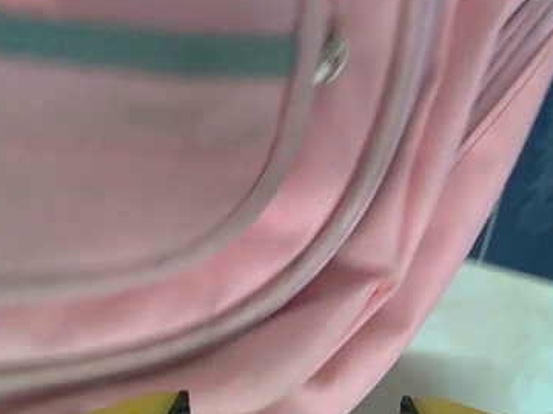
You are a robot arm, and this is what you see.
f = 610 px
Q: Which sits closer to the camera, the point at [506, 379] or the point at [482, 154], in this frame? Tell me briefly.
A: The point at [482, 154] is closer to the camera.
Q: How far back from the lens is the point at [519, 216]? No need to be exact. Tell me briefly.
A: The point at [519, 216] sits about 20 centimetres away.
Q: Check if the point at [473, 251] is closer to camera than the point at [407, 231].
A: no
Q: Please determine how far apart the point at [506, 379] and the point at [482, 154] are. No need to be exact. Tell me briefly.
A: Looks like 9 centimetres.
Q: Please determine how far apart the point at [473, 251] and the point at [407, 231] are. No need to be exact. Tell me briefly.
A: ~5 centimetres
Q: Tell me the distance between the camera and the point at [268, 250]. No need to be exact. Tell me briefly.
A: Roughly 15 centimetres from the viewpoint.
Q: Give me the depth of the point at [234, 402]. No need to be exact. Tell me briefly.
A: Approximately 15 centimetres.
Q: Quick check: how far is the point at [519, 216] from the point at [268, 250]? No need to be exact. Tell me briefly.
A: Somewhere around 9 centimetres.
